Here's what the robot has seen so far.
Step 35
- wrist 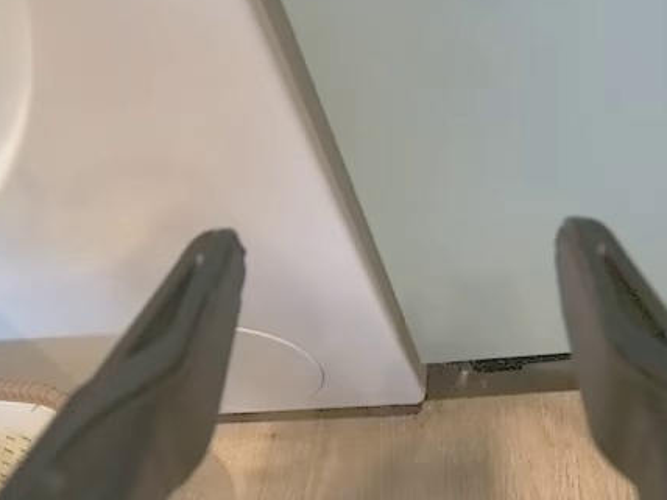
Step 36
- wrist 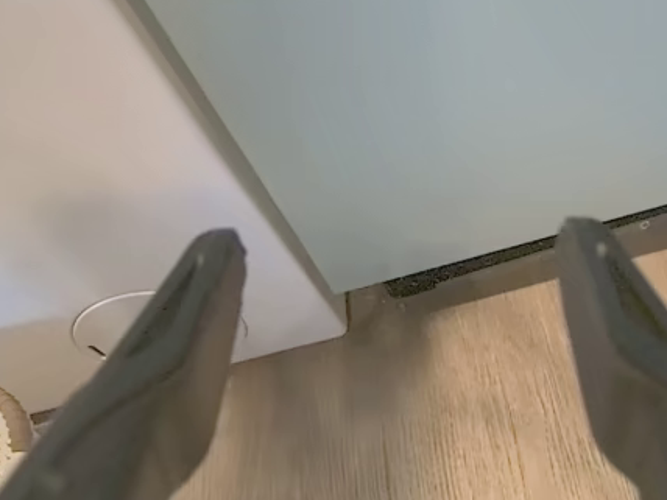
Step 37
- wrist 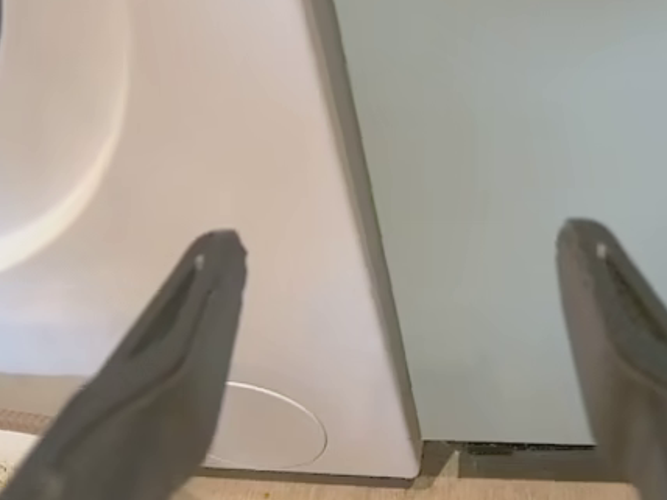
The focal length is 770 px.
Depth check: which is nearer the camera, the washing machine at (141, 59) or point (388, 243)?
That would be the washing machine at (141, 59).
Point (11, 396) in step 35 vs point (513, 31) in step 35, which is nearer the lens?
The nearer one is point (513, 31) in step 35.
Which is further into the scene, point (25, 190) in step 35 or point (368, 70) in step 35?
The farther one is point (25, 190) in step 35.
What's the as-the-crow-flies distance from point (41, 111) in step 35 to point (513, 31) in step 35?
My estimate is 208 millimeters.
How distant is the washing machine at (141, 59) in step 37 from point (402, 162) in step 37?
Around 123 millimeters.
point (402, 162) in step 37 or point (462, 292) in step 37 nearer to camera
Point (402, 162) in step 37, I think.
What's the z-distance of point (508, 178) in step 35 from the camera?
Maybe 342 millimeters.
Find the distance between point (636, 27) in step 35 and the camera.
That's 269 millimeters.
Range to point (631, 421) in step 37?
Roughly 81 millimeters.
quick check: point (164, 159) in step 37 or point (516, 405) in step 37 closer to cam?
Point (164, 159) in step 37 is the nearer one.
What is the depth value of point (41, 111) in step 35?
343 millimeters or so.
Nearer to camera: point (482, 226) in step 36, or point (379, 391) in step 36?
Point (482, 226) in step 36, by the look of it.
